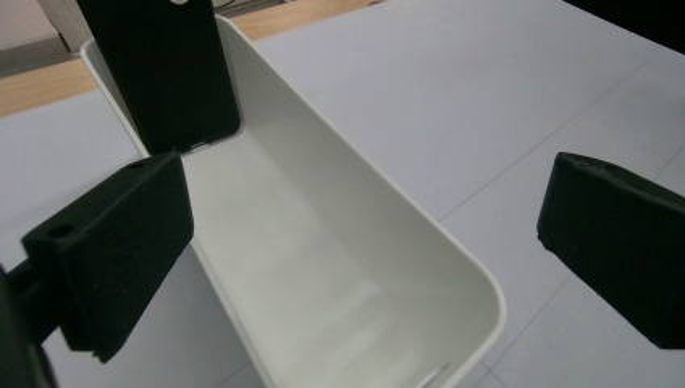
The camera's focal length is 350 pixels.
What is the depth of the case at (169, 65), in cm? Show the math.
Physical size ≈ 7.7 cm
Opposite edges: (114, 80), (224, 52)
Size in pixels = sqrt((224 - 114)^2 + (80 - 52)^2) = 114 px
Distance from the camera = focal length * physical size / size in pixels = 350 * 7.7 / 114 = 23.6 cm
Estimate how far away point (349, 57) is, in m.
0.408
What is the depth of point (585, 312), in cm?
24.2
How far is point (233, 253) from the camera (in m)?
0.243
